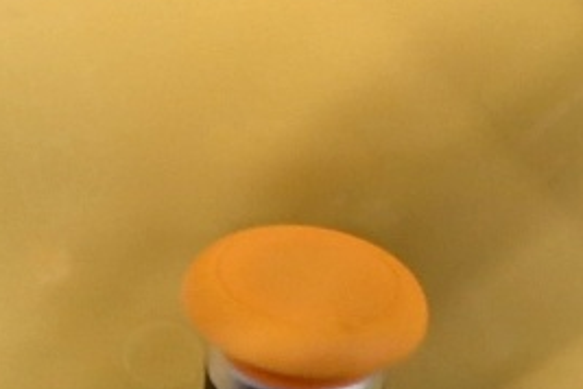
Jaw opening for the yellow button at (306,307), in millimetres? 38 mm
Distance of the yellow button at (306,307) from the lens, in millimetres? 132 mm
